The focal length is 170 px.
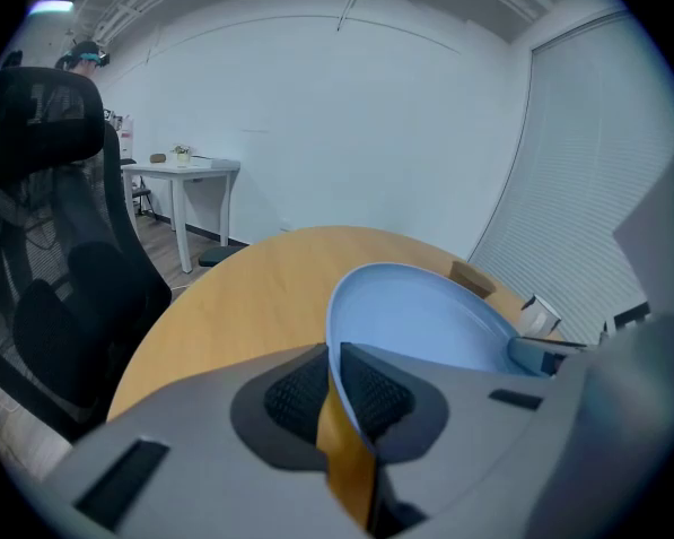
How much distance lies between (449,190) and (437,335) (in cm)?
126.3

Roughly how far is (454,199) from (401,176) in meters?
0.43

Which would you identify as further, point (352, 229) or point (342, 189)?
point (342, 189)

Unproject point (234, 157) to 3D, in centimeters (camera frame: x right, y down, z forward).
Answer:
(-79.9, -87.3, 104.6)

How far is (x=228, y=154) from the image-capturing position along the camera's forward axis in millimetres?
1031

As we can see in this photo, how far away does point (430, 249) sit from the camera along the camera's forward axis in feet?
1.89

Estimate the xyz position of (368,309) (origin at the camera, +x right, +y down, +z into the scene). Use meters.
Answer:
(0.031, 0.038, 0.162)

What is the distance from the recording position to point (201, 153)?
1014 millimetres

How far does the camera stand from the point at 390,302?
17.7cm

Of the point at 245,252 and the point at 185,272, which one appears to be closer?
the point at 245,252

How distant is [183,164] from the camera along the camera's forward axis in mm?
740

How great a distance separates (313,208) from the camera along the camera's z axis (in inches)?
48.01

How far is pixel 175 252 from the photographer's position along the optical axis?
1.11 meters

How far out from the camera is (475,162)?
88.7 centimetres

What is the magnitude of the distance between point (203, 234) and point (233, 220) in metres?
0.42

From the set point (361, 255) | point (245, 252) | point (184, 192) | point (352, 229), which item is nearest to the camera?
point (245, 252)

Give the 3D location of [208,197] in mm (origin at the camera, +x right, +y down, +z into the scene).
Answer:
(-1132, -633, 1197)

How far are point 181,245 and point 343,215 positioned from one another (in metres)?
1.18

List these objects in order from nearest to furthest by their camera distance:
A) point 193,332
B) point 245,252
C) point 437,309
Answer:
point 193,332, point 437,309, point 245,252

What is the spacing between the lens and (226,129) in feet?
3.05

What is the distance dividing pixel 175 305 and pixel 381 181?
4.093 feet

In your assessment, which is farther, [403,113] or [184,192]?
[184,192]

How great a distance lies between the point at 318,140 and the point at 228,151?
0.73 m
